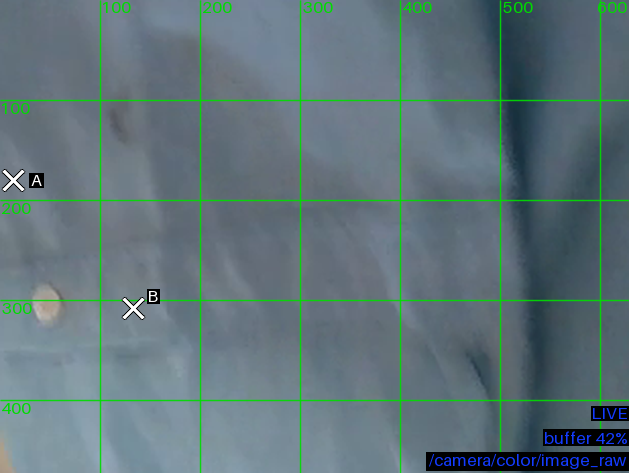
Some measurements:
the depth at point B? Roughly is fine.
10 inches
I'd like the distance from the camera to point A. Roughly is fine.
10 inches
